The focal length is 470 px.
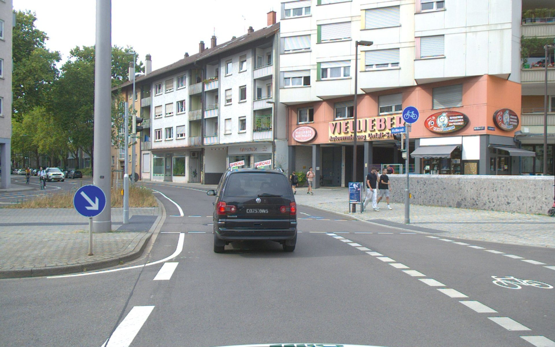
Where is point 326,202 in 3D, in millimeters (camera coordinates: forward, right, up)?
(26427, 2526, -1710)

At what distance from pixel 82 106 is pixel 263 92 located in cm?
4692

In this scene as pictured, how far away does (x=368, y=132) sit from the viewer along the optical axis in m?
34.4

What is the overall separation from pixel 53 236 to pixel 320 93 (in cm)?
2625

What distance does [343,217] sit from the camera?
1938 centimetres

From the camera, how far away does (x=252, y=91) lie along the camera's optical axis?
4342cm

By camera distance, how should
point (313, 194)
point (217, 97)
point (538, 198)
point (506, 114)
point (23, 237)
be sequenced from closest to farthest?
point (23, 237), point (538, 198), point (506, 114), point (313, 194), point (217, 97)

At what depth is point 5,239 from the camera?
36.8 ft

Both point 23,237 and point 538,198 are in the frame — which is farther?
point 538,198

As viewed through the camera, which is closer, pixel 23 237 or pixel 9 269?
pixel 9 269

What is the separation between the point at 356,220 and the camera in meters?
18.0

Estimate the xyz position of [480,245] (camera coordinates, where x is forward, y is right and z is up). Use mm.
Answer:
(11418, 4866, -1742)

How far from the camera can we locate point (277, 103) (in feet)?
135

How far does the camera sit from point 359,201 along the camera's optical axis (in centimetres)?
2017

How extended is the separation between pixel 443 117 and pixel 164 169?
3775 centimetres

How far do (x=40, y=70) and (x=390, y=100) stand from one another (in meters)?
60.5

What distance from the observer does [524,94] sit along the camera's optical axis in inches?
1278

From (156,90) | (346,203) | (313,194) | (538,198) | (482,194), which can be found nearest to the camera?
(538,198)

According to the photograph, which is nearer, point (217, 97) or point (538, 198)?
point (538, 198)

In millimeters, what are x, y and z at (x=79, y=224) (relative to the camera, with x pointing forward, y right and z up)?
(15101, -6552, -1658)

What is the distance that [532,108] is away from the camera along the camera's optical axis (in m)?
32.5

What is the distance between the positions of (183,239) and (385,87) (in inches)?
915

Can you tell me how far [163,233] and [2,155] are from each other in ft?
97.5
